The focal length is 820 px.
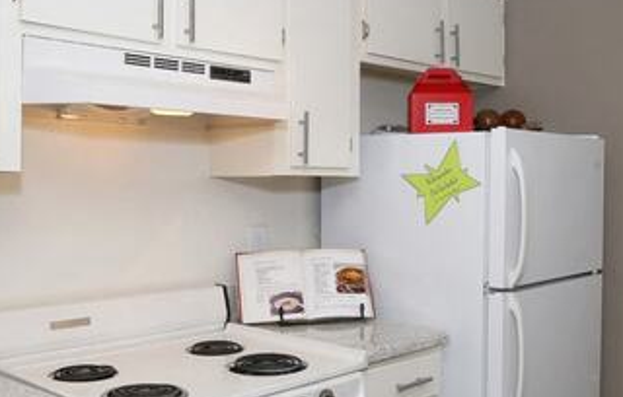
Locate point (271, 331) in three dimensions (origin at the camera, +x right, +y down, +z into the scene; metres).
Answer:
(-0.13, 0.43, 2.68)

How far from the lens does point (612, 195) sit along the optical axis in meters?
3.32

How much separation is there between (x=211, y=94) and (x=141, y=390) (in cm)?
83

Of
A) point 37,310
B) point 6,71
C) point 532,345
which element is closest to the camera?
point 6,71

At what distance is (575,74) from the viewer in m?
3.40

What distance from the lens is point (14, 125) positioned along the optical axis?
1.91 metres

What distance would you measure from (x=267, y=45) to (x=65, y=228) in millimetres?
822

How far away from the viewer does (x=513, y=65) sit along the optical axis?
3.60m

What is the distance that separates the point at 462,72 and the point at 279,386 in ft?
5.77

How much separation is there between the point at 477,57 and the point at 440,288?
114 cm

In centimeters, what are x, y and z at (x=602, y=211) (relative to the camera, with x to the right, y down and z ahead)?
(114, 5, 326)

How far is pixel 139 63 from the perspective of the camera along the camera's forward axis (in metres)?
2.14

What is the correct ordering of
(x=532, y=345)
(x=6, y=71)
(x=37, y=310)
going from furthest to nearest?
(x=532, y=345)
(x=37, y=310)
(x=6, y=71)

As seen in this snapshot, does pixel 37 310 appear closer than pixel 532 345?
Yes

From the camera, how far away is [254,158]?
2.68 metres

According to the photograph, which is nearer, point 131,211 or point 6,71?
point 6,71

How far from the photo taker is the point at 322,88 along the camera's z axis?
2.71m

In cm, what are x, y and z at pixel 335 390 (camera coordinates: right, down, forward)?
(6, 52, 229)

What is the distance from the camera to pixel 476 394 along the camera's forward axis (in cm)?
272

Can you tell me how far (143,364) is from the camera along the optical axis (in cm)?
229

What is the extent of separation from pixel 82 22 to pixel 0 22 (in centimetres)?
21

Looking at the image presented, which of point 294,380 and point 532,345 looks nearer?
point 294,380

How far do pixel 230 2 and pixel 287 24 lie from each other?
0.25m
